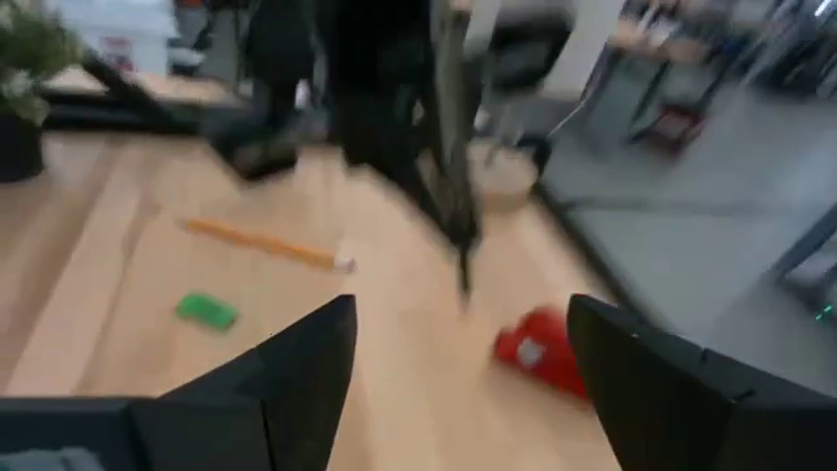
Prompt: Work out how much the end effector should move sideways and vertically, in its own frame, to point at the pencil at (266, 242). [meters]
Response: Left by 0.172 m / down by 0.104 m.

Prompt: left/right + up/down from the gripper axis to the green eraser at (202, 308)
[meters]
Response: Left by 0.199 m / down by 0.128 m.

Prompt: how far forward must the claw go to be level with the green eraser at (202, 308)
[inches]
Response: 8.6 in.

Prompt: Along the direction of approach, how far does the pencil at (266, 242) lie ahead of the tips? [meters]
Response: 0.311 m.

